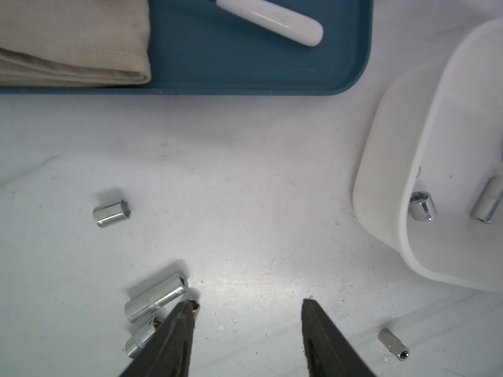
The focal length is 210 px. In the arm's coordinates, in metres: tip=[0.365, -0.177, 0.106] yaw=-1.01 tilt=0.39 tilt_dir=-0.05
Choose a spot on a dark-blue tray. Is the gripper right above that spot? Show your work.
Dark-blue tray: pixel (213, 54)
Spot straight below the gripper: (215, 234)
Gap right in the image ≈ 0.000 m
Gap up in the image ≈ 0.132 m
Image right, in the arm's axes = (cos(yaw), sin(yaw)) = (cos(-1.01), sin(-1.01)) = (0.532, -0.847)
Image up, in the arm's axes = (-sin(yaw), cos(yaw)) = (0.847, 0.532)
Move = gap right × image right + gap up × image up = 0.000 × (0.532, -0.847) + 0.132 × (0.847, 0.532) = (0.112, 0.070) m
Target = tip + move = (0.365, -0.177) + (0.112, 0.070) = (0.477, -0.107) m
Length of the move = √(0.112² + 0.070²) = 0.132 m
Lined up (within 0.02 m)? 0.132 ≥ 0.02, so no
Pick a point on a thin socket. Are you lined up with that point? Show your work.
Thin socket: pixel (391, 342)
Spot straight below the gripper: (215, 234)
Gap right in the image ≈ 0.182 m
Gap up in the image ≈ -0.122 m
Image right, in the arm's axes = (cos(yaw), sin(yaw)) = (cos(-1.01), sin(-1.01)) = (0.532, -0.847)
Image up, in the arm's axes = (-sin(yaw), cos(yaw)) = (0.847, 0.532)
Move = gap right × image right + gap up × image up = 0.182 × (0.532, -0.847) + (-0.122) × (0.847, 0.532) = (-0.007, -0.219) m
Target = tip + move = (0.365, -0.177) + (-0.007, -0.219) = (0.358, -0.396) m
Length of the move = √((-0.007)² + (-0.219)²) = 0.219 m
Lined up (within 0.02 m)? 0.219 ≥ 0.02, so no
